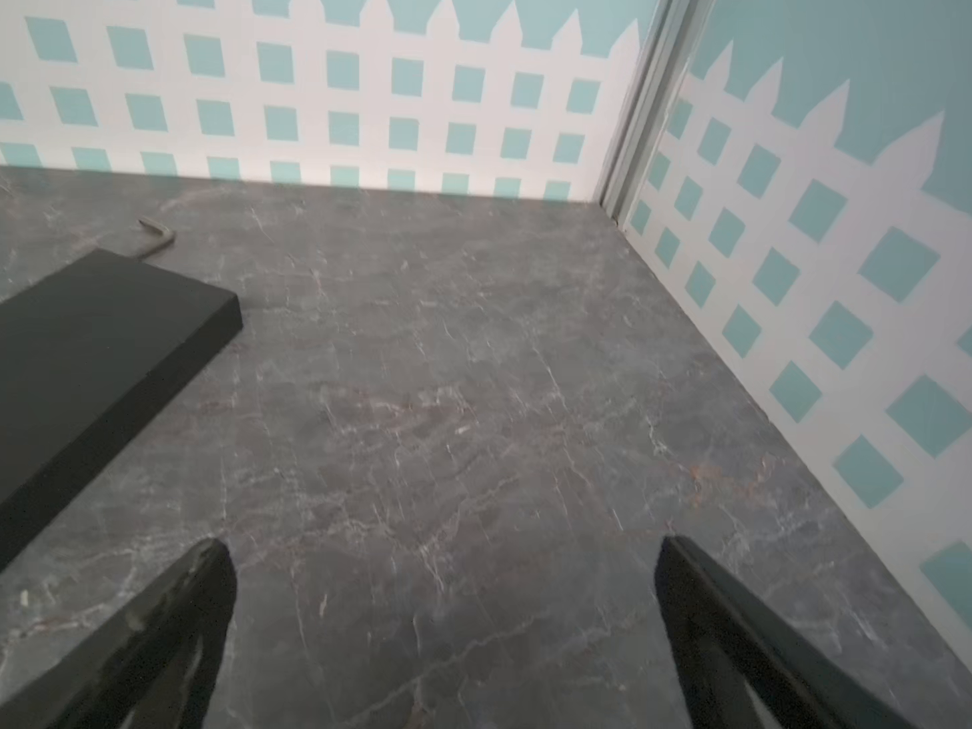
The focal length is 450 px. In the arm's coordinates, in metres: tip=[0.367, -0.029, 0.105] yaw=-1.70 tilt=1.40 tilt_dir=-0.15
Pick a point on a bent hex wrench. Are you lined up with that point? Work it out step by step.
Bent hex wrench: pixel (171, 239)
Spot straight below the gripper: (408, 719)
Error right in the image ~ -0.193 m
Error up in the image ~ 0.256 m
Image right, in the arm's axes = (cos(yaw), sin(yaw)) = (cos(-1.70), sin(-1.70)) = (-0.129, -0.992)
Image up, in the arm's axes = (-sin(yaw), cos(yaw)) = (0.992, -0.129)
Move = error right * image right + error up * image up = -0.193 * (-0.129, -0.992) + 0.256 * (0.992, -0.129) = (0.279, 0.158) m
Goal = tip + move = (0.367, -0.029) + (0.279, 0.158) = (0.646, 0.129) m
Distance to move = sqrt(0.279**2 + 0.158**2) = 0.321 m
Lined up (within 0.02 m)? 0.321 >= 0.02, so no
